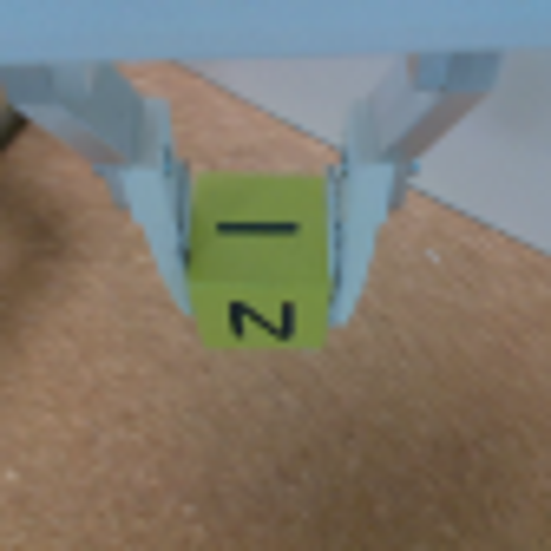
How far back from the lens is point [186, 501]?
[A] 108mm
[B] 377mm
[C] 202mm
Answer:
B
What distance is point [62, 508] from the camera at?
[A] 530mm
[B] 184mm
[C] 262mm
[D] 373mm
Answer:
D
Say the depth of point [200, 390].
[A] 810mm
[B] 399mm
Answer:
B
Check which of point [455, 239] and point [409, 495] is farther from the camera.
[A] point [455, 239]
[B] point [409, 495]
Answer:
A
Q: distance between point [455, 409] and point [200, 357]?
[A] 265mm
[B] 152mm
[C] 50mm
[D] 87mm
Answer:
B
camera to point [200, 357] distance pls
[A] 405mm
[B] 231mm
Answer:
A
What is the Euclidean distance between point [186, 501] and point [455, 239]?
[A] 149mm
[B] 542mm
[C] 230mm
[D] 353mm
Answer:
C
